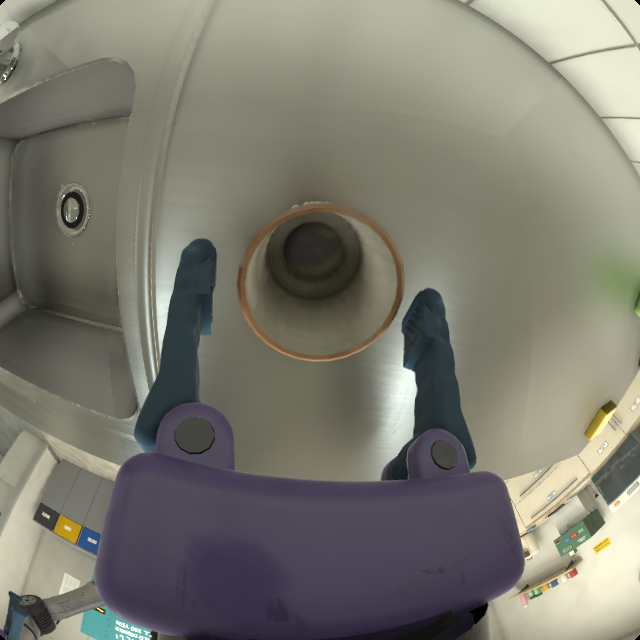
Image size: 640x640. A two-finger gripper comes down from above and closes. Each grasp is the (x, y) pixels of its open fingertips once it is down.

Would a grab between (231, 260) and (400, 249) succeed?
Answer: Yes

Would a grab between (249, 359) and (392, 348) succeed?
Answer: No

